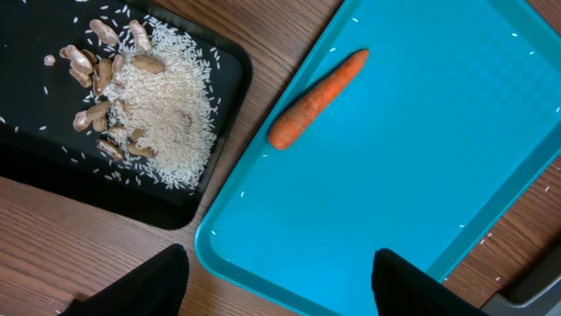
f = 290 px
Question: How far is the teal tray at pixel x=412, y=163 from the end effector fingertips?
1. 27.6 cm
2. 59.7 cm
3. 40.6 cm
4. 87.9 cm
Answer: 1

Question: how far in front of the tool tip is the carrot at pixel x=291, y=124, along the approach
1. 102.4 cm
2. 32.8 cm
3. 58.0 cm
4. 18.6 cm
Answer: 4

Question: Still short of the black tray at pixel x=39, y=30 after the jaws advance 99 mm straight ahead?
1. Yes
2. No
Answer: 1

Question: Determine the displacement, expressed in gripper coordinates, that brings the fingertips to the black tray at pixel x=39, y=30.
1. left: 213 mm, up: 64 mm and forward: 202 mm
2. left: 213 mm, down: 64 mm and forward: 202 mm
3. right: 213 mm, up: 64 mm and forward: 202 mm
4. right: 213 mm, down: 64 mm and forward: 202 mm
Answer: 1

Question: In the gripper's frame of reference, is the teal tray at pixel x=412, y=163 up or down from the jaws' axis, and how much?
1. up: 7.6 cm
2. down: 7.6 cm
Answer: 2

